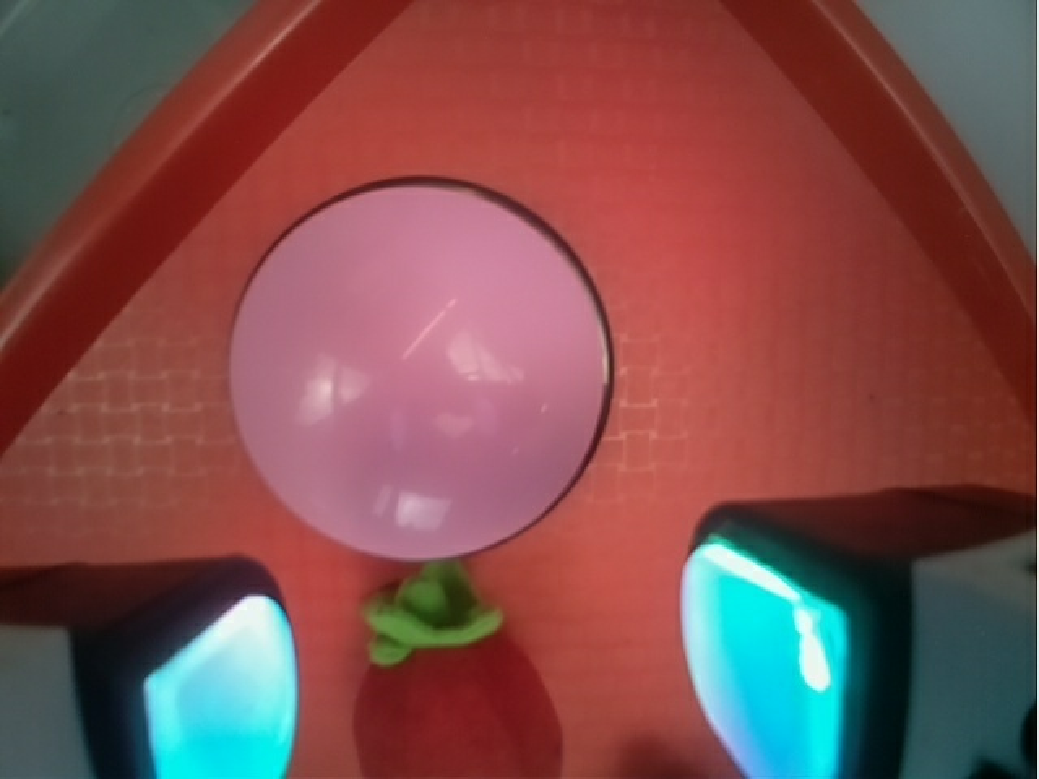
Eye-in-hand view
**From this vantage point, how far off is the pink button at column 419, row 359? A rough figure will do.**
Its depth is about 10 cm.

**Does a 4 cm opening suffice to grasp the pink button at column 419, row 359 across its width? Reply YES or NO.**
NO

